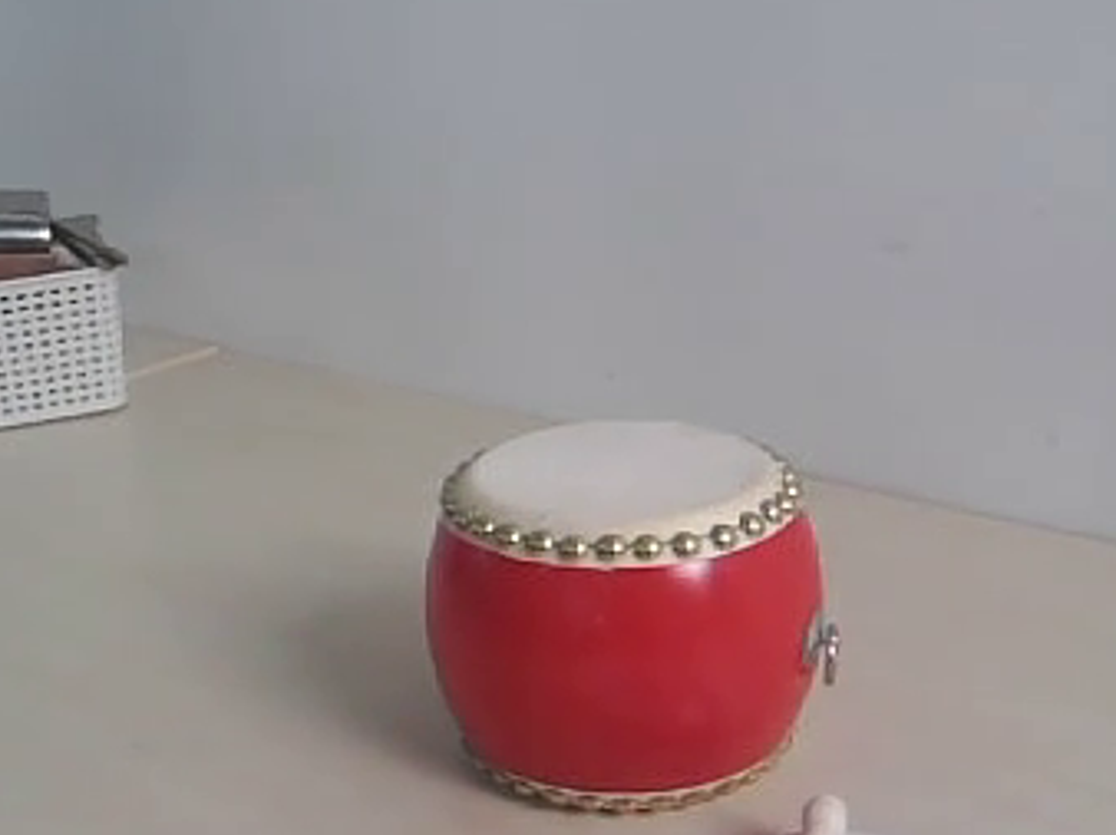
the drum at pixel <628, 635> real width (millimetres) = 135
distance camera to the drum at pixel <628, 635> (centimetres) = 51.5
